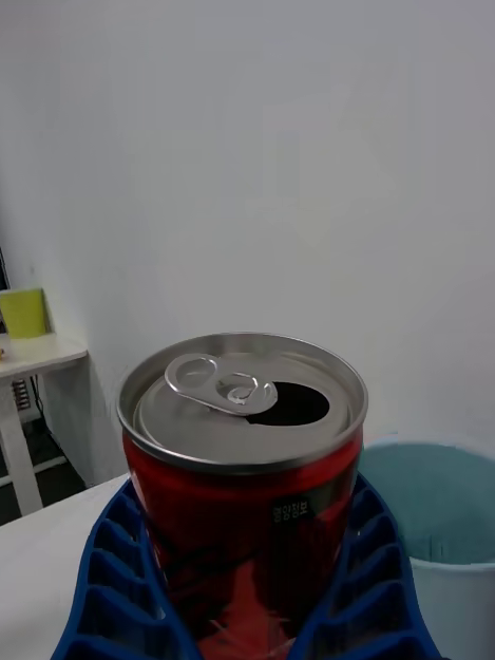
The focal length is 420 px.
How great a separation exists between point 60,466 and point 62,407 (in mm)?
513

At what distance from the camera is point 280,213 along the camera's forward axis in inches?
21.02

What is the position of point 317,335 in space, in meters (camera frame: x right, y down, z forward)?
(0.087, 0.007, 0.522)

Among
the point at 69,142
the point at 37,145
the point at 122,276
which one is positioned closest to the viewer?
the point at 122,276

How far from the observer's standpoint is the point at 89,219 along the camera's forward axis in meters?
1.180

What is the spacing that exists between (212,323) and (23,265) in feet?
6.219

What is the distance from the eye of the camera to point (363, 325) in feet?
1.510

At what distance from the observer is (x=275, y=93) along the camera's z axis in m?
0.499

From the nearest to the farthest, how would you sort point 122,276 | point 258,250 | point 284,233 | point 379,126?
point 379,126 → point 284,233 → point 258,250 → point 122,276

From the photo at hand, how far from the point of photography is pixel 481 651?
0.267 meters

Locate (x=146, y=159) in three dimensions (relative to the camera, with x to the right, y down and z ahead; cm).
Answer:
(-19.9, -33.5, 81.5)

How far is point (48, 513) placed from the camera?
28.86 inches

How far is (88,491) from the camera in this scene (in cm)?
79.0

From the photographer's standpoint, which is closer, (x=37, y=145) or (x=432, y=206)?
(x=432, y=206)

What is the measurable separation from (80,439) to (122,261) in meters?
1.282

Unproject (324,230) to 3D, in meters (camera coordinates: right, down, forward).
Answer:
(0.088, -0.114, 0.478)

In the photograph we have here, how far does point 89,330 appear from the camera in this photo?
4.686 feet

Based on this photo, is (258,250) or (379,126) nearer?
(379,126)

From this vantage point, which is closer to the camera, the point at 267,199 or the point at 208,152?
the point at 267,199

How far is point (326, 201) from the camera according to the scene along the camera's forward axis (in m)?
0.467

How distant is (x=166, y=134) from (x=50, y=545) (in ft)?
2.351

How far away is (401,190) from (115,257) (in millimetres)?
835

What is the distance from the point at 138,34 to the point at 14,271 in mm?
2161
